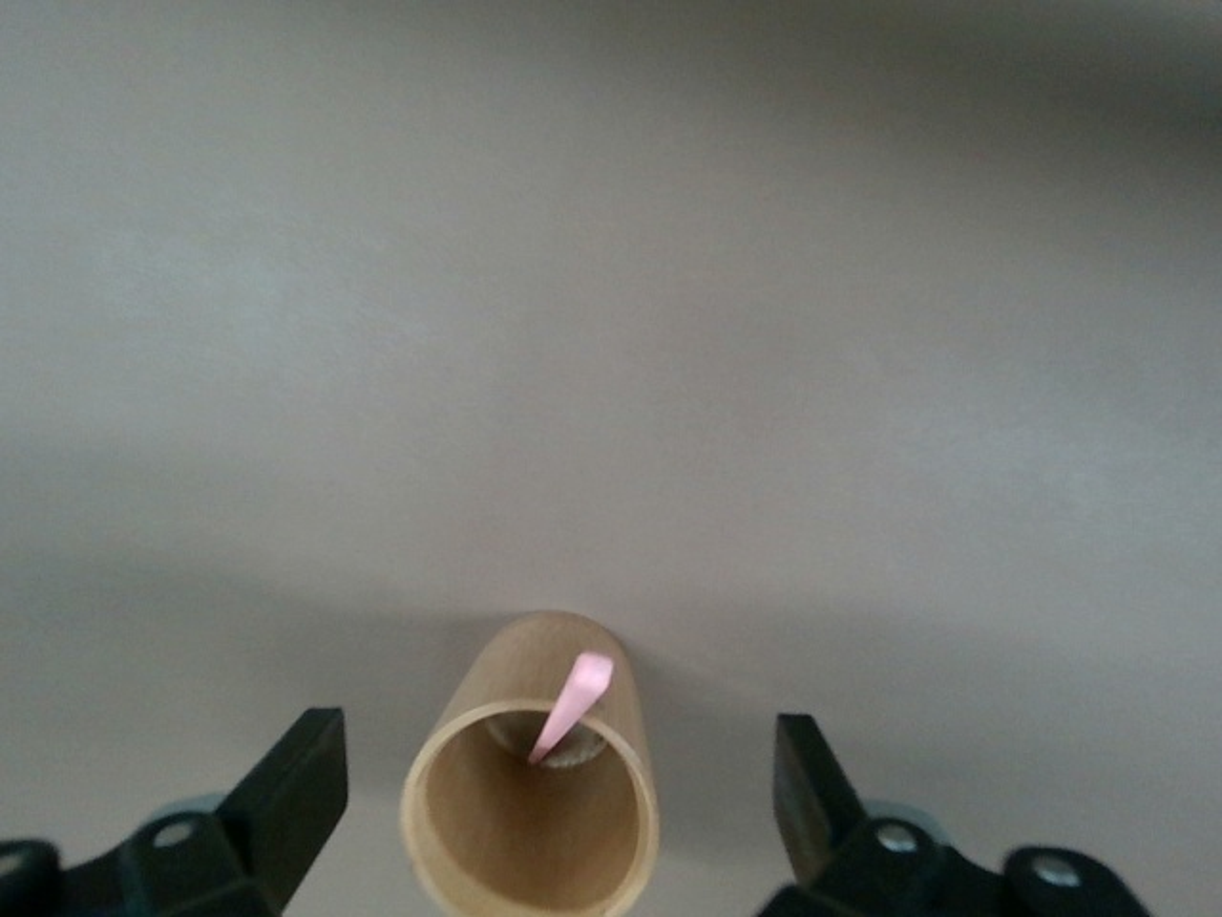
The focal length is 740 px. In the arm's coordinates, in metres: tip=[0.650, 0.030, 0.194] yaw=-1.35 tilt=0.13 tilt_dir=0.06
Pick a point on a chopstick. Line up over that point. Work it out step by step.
Chopstick: pixel (573, 703)
Going straight down, the gripper lands at: (574, 663)
Offset right in the image: about 0.000 m
Offset up in the image: about -0.014 m
Image right, in the arm's axes = (cos(yaw), sin(yaw)) = (cos(-1.35), sin(-1.35)) = (0.219, -0.976)
Image up, in the arm's axes = (-sin(yaw), cos(yaw)) = (0.976, 0.219)
Move = offset right * image right + offset up * image up = 0.000 * (0.219, -0.976) + (-0.014) * (0.976, 0.219) = (-0.014, -0.003) m
Target = tip + move = (0.650, 0.030) + (-0.014, -0.003) = (0.636, 0.027) m
Length of the move = sqrt((-0.014)^2 + (-0.003)^2) = 0.014 m
Lined up to begin with (within 0.02 m)? 0.014 < 0.02, so yes
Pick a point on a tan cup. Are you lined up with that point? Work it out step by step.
Tan cup: pixel (501, 824)
Going straight down, the gripper lands at: (574, 663)
Offset right in the image: about -0.031 m
Offset up in the image: about -0.080 m
Image right, in the arm's axes = (cos(yaw), sin(yaw)) = (cos(-1.35), sin(-1.35)) = (0.219, -0.976)
Image up, in the arm's axes = (-sin(yaw), cos(yaw)) = (0.976, 0.219)
Move = offset right * image right + offset up * image up = -0.031 * (0.219, -0.976) + (-0.080) * (0.976, 0.219) = (-0.085, 0.013) m
Target = tip + move = (0.650, 0.030) + (-0.085, 0.013) = (0.565, 0.043) m
Length of the move = sqrt((-0.085)^2 + 0.013^2) = 0.086 m
Lined up (within 0.02 m)? 0.086 >= 0.02, so no
